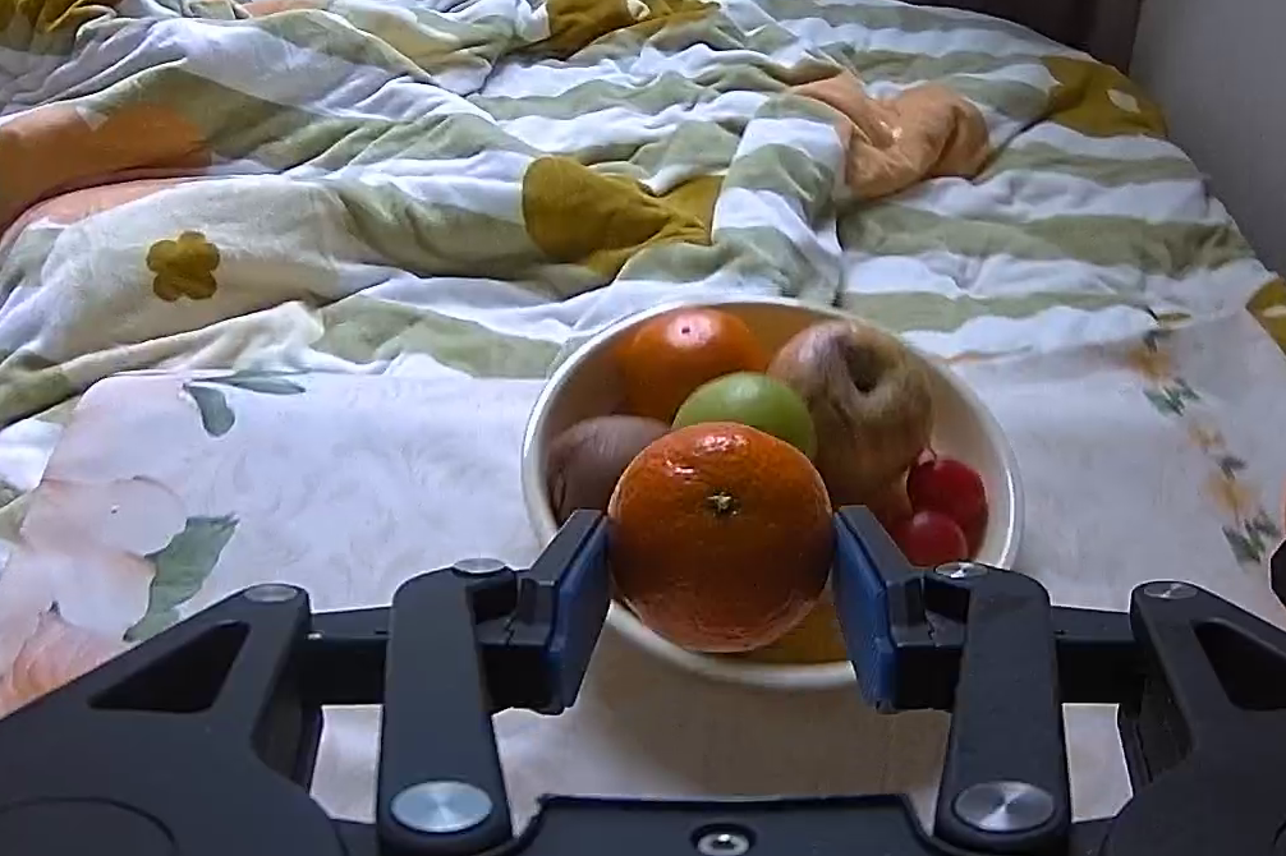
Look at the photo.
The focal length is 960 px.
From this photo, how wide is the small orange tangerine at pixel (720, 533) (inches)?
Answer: ~1.2 inches
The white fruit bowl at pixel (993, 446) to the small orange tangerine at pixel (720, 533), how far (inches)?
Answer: ~11.2 inches
